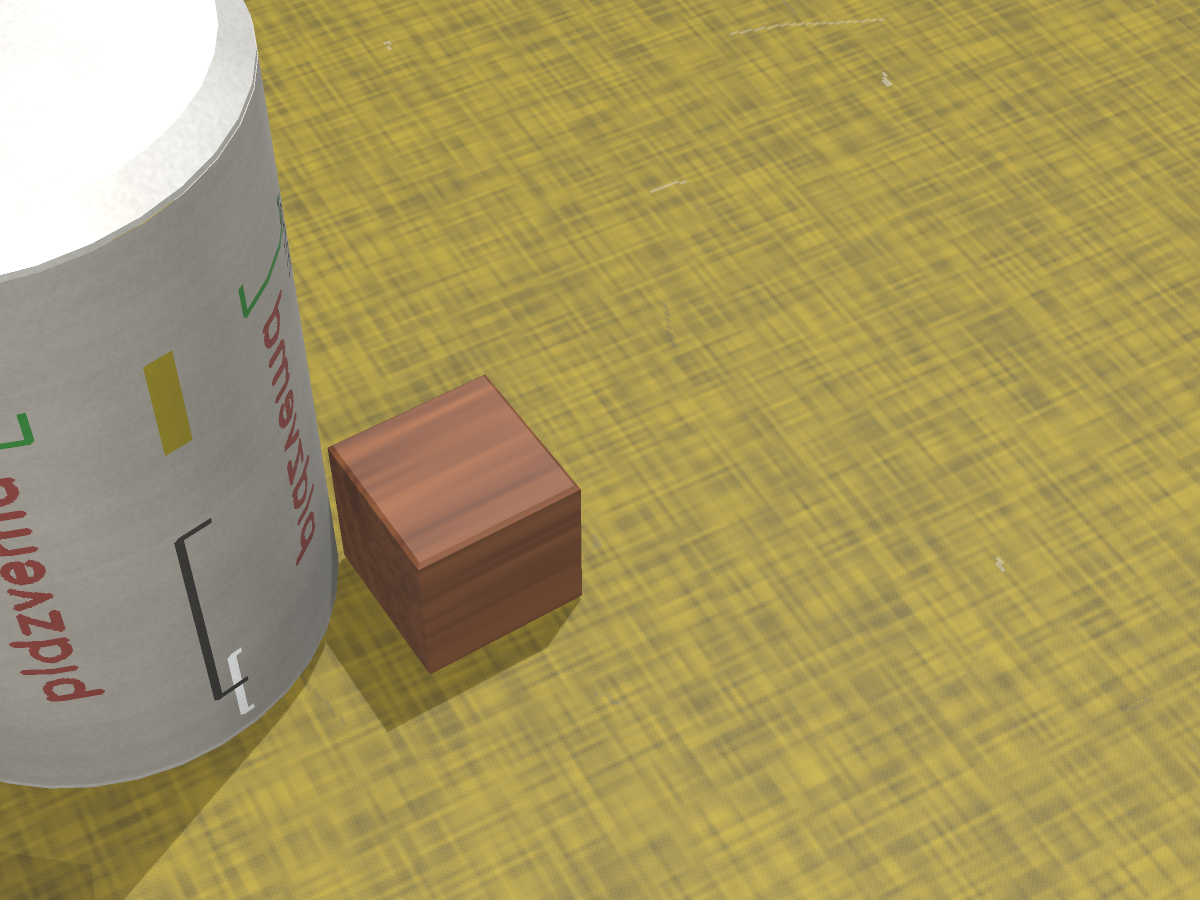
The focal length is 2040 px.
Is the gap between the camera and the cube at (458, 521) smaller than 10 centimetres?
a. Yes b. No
b.

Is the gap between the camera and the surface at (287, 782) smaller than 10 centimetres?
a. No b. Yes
a.

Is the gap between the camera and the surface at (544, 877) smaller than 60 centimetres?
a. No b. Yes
b.

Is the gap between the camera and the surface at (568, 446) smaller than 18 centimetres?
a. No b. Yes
a.

